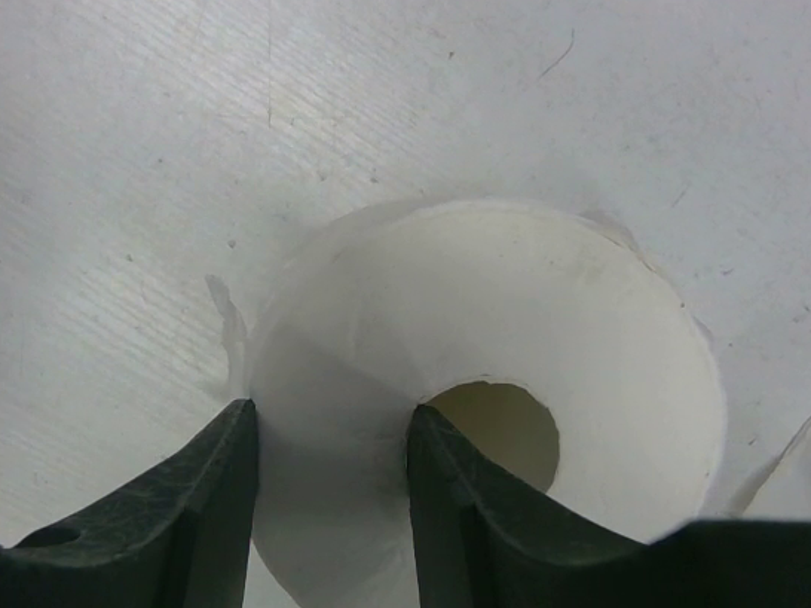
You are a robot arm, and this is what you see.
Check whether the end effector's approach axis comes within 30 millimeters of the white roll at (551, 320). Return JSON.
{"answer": false}

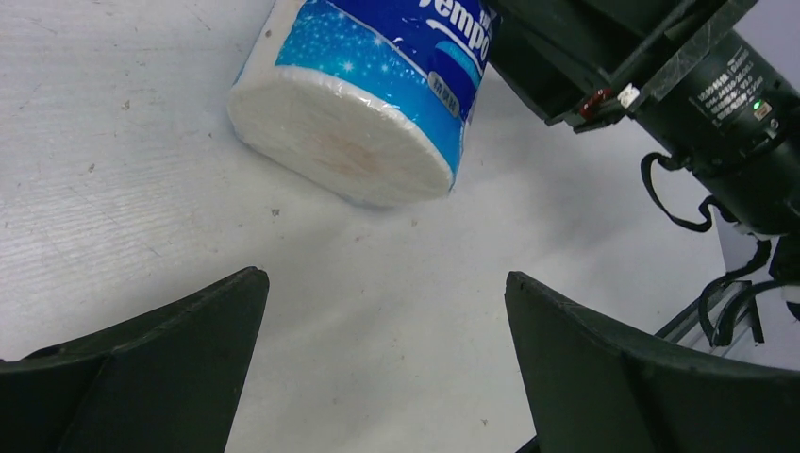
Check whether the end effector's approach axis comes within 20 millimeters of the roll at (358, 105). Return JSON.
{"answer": false}

